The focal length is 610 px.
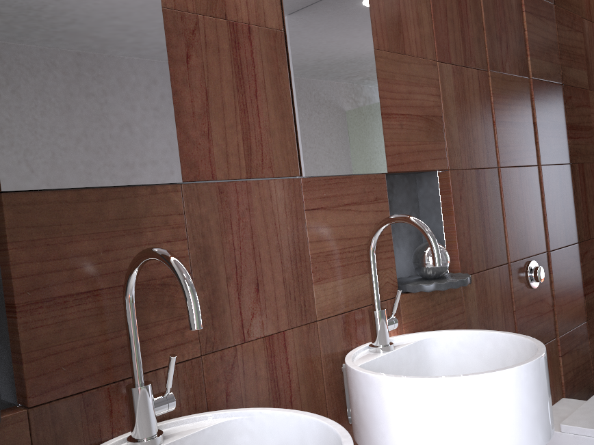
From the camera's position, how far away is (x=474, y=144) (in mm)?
1901

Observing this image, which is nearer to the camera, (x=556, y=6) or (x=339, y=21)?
(x=339, y=21)

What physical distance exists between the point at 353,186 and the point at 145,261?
2.22 ft

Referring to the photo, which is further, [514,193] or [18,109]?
[514,193]

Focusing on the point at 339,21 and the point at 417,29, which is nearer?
the point at 339,21

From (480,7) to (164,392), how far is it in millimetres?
1630

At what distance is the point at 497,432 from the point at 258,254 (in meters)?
0.55

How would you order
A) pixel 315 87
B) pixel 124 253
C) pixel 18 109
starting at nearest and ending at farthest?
1. pixel 18 109
2. pixel 124 253
3. pixel 315 87

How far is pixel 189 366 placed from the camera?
108cm

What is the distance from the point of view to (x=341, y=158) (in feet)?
4.67

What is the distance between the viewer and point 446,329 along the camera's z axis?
1.71m

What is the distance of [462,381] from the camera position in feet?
3.58

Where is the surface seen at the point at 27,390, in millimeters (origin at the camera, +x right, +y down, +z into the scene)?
(-393, 246, 878)

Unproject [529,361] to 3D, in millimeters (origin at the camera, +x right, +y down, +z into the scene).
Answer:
(436, 261, 1141)

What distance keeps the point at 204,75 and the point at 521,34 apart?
1.49m

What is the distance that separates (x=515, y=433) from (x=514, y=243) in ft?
3.43

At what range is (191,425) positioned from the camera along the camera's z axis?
1.02m

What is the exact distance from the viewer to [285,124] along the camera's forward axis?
4.28 ft

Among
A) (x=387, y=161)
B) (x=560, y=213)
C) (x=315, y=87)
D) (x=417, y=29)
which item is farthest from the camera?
(x=560, y=213)

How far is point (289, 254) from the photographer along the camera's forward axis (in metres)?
1.28

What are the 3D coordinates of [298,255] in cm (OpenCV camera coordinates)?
(0, 7, 130)

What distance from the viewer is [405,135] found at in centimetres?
163

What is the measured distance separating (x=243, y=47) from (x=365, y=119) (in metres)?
0.40
